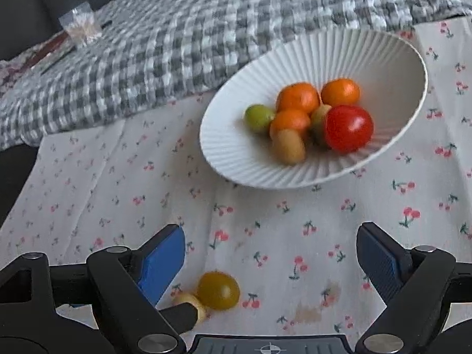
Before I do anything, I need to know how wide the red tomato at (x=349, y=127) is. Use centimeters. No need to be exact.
around 4 cm
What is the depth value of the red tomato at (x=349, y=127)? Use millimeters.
around 278 mm
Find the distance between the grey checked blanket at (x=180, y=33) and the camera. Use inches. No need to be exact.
around 20 in
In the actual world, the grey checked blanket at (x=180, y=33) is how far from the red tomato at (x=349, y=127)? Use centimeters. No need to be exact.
around 33 cm
